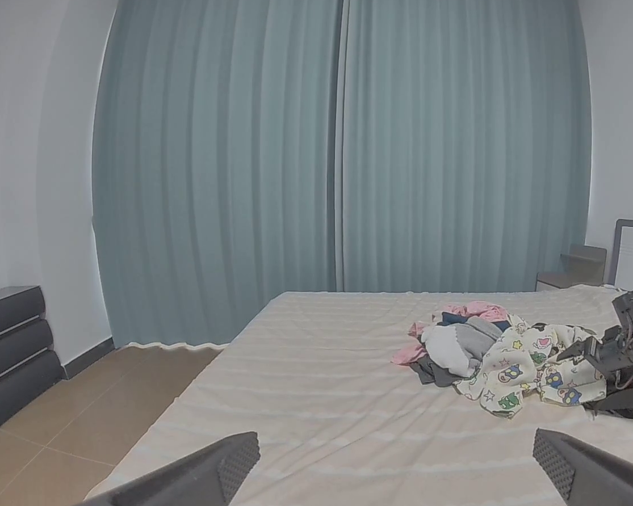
Query: How far away does pixel (598, 274) sit from the point where this was shot (feet)?
Result: 4.2 ft
Query: distance from camera to pixel (300, 70) (feet)?
Result: 5.3 ft
Query: Checking: how far is pixel (619, 184) from my camera right now (feet)?
Result: 3.8 ft
Query: What distance separates pixel (520, 300) from the camera (feet)?
Result: 3.8 ft
